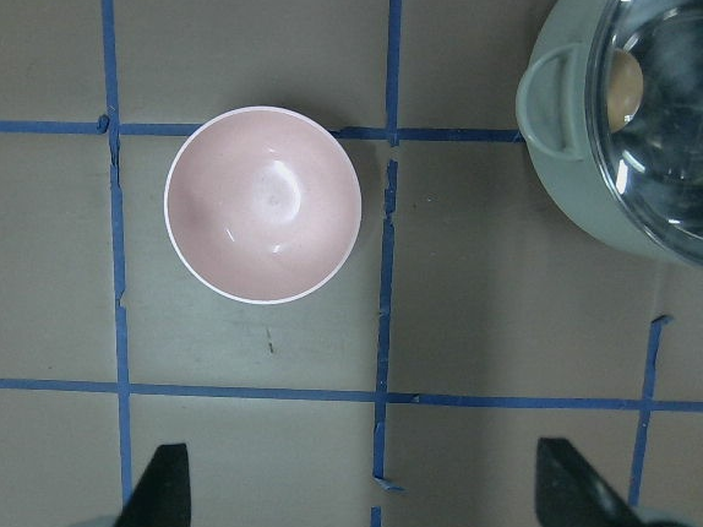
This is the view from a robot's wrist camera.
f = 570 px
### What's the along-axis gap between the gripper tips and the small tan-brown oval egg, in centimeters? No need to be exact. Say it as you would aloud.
twenty-five centimetres

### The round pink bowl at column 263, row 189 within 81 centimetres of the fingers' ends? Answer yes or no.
yes

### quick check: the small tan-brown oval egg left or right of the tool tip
right

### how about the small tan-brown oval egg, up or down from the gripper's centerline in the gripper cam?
up

